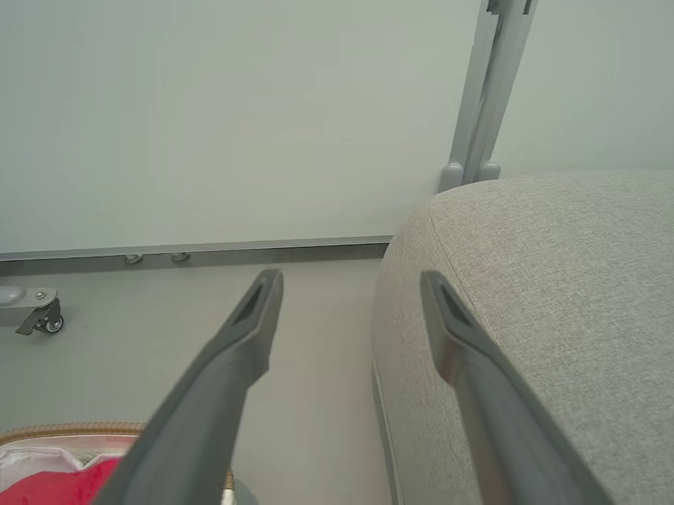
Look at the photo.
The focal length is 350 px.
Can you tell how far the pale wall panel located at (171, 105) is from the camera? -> About 52.5 centimetres
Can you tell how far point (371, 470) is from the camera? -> About 45.2 centimetres
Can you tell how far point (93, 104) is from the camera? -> About 51.4 centimetres
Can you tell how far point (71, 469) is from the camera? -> About 35.9 centimetres
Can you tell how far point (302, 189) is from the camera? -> About 63.5 centimetres
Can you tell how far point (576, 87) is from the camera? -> About 54.5 centimetres
